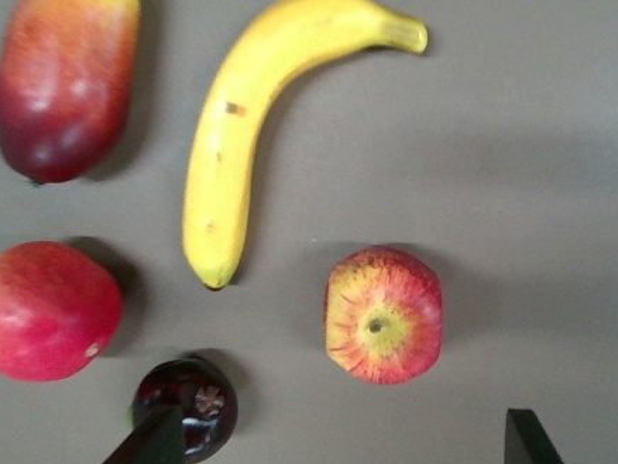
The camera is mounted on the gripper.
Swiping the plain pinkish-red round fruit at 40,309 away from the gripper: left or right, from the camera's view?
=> left
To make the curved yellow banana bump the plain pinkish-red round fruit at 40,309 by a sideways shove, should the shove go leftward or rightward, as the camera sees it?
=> leftward
